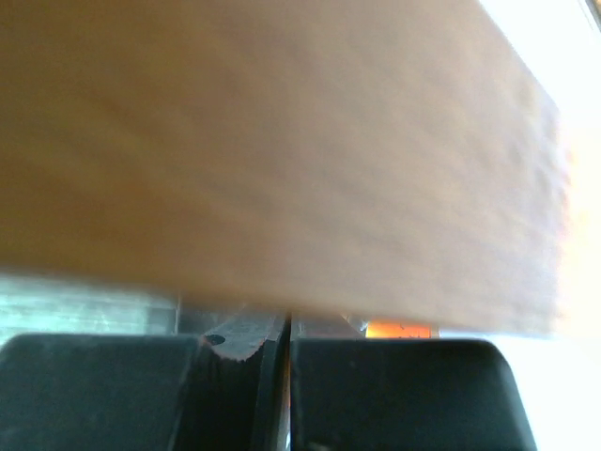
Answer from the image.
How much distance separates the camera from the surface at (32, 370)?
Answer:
0.032 metres
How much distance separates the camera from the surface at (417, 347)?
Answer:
0.034 metres
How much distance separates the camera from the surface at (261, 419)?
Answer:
0.066 metres
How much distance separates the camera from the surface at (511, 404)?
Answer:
0.031 metres
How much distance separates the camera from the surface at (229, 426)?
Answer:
0.049 metres
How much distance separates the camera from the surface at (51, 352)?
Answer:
0.033 metres
